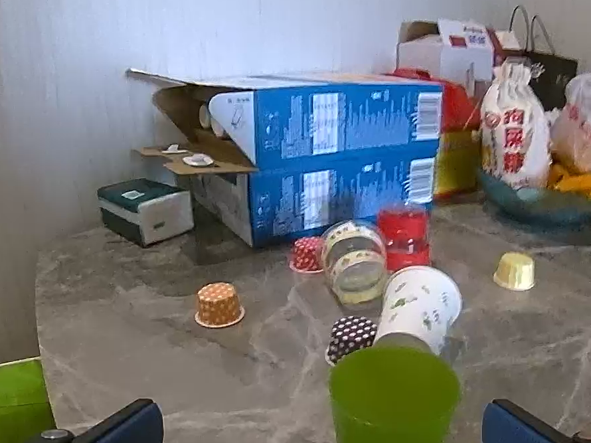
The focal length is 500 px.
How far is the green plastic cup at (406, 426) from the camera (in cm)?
27.9
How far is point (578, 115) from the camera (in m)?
0.659
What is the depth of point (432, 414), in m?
0.273
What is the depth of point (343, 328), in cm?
43.1
